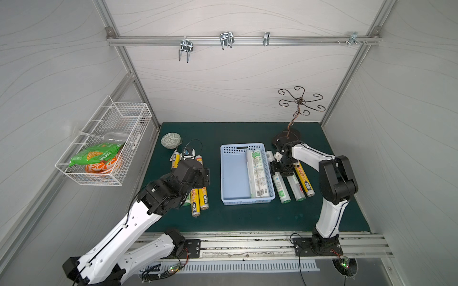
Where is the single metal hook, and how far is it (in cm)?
(266, 41), 79.5 cm
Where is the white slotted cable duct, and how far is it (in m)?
(181, 266), 0.700 m
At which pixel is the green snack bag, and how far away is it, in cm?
(101, 152), 55.5 cm
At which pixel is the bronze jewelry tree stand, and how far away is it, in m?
(287, 137), 1.129 m
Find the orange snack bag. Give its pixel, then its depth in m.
(105, 166), 0.634 m
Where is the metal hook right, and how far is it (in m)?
(353, 38), 0.782 m
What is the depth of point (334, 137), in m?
1.165
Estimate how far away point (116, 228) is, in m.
0.412
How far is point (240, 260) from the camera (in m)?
0.721
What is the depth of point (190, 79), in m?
1.001
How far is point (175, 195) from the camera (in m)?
0.454
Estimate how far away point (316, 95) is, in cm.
92.9
